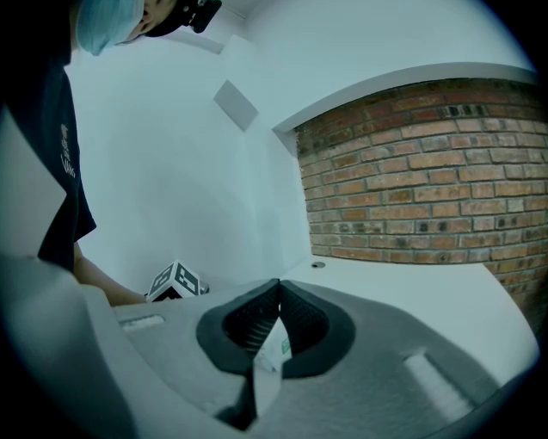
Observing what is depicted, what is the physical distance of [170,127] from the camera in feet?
1.237

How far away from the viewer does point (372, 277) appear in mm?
384

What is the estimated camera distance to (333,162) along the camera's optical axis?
0.529m

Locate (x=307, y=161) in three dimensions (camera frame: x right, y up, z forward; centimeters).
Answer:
(17.0, 29.6, 61.6)

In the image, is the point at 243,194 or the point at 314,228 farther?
the point at 314,228

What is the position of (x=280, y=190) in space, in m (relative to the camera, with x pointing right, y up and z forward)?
(0.027, 0.130, 0.573)

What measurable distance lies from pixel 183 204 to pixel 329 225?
25.09 inches

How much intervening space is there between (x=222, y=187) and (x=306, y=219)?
451 mm

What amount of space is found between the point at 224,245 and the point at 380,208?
2.189 feet

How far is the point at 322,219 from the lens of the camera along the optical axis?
0.620 meters

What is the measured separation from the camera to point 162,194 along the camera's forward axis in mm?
380

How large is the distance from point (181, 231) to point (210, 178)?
242mm

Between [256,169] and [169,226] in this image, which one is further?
[256,169]

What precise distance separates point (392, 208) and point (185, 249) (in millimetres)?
807

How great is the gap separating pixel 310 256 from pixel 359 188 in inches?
16.38

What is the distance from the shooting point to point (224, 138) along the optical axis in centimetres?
54.1

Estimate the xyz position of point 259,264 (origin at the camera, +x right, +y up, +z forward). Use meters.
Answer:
(-0.076, -0.235, 0.654)

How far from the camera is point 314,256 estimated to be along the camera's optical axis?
0.681 metres

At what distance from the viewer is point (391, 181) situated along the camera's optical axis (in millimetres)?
381

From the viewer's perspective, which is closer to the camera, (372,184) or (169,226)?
(169,226)

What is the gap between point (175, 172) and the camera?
1.349ft
